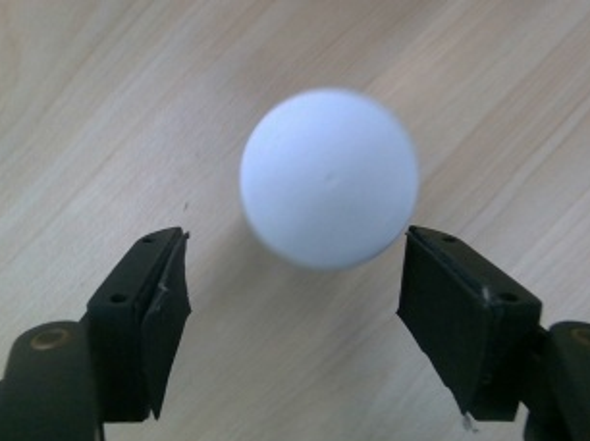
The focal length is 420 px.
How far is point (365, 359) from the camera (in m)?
0.153
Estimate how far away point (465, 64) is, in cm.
15.1
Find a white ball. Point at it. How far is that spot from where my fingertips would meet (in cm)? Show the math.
Where the fingertips would meet: at (290, 259), depth ≈ 11.4 cm
White ball: at (330, 178), depth ≈ 9.3 cm
Forward = object depth − fingertip depth = 9.3 − 11.4 = -2.1 cm
Right of the fingertips ≈ 0.7 cm
Down from the fingertips ≈ -1.9 cm
Total distance = √(forward² + right² + down²) = √((-2.1)² + 0.7² + (-1.9)²) = 2.9 cm
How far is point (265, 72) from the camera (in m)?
0.148
